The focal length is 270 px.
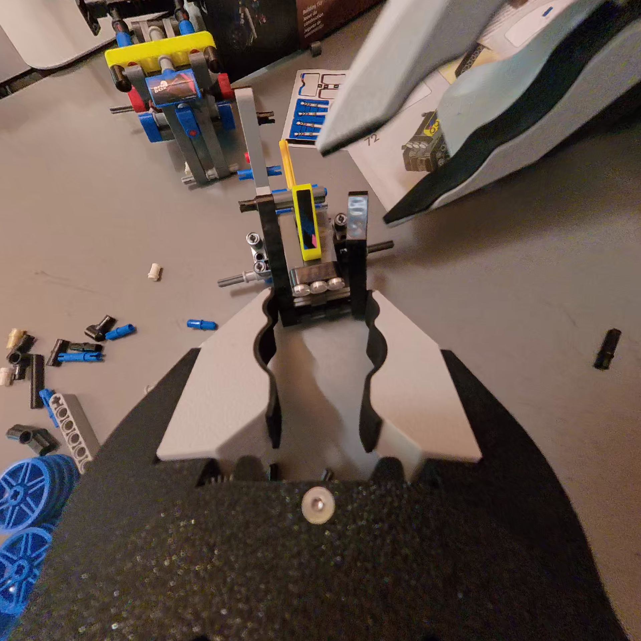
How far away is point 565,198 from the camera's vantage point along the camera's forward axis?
0.170 meters

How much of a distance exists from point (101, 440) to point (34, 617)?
0.427 feet

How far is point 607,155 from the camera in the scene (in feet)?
0.580

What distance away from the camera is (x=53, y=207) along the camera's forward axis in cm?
19.2

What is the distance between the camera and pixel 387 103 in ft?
0.282

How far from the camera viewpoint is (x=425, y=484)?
2.51 inches

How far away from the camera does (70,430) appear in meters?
0.139

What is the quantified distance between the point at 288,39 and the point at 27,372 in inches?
11.58

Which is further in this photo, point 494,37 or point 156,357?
point 494,37

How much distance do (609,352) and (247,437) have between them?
0.594ft

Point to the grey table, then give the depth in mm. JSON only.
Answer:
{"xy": [485, 312], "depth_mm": 152}

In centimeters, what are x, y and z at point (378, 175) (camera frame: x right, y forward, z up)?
(3.9, 18.3, 9.9)

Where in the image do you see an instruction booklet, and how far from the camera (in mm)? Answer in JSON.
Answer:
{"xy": [392, 163], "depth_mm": 182}

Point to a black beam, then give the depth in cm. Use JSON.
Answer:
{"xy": [357, 222], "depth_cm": 10.9}

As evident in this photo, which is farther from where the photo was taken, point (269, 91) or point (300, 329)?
point (269, 91)

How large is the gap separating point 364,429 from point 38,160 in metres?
0.304

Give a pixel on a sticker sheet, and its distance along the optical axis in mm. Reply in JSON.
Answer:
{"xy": [308, 114], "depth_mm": 204}

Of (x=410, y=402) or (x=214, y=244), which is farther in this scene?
(x=214, y=244)

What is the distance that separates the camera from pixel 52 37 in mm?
243

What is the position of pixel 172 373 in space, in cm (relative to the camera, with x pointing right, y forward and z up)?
(-4.6, 8.4, -1.6)

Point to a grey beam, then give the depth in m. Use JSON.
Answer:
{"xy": [72, 433], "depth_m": 0.139}

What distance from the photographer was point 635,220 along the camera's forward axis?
162 millimetres

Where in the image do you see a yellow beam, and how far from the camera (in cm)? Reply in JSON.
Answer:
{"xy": [160, 51], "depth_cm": 13.9}
